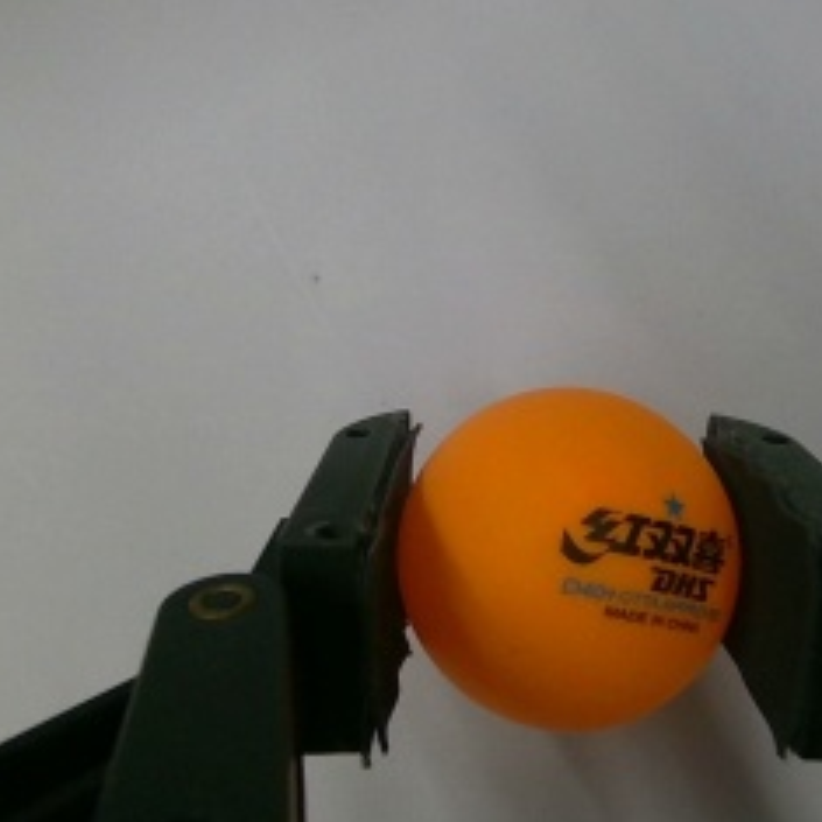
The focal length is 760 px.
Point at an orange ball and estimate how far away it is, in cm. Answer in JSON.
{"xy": [568, 554], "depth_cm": 6.4}
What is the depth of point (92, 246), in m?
0.16
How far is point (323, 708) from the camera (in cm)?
6.8
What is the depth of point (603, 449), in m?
0.07
